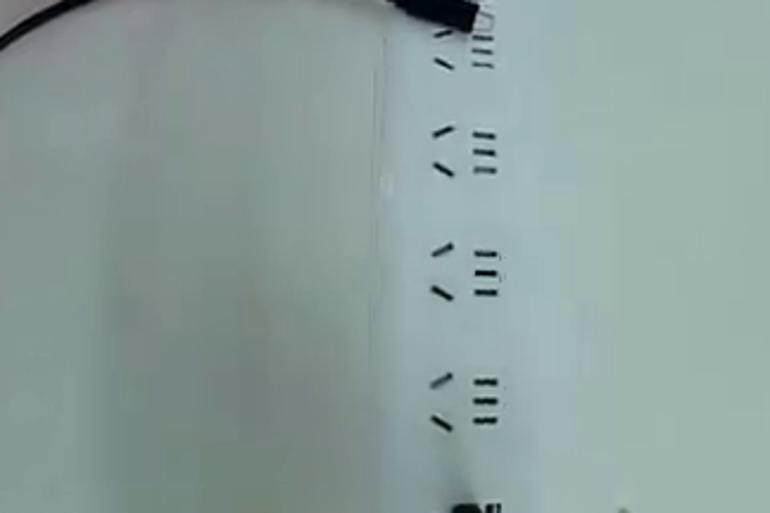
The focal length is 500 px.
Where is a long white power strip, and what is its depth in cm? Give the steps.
Position in the image: (452, 423)
Endpoints: (382, 276), (518, 274)
Size in pixels = sqrt((518 - 382)^2 + (276 - 274)^2) = 136 px
Actual size ≈ 4.6 cm
Depth = focal length * actual size / size in pixels = 500 * 4.6 / 136 = 16.9 cm
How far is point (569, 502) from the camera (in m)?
0.165
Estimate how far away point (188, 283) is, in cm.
15.5
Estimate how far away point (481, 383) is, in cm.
16.4
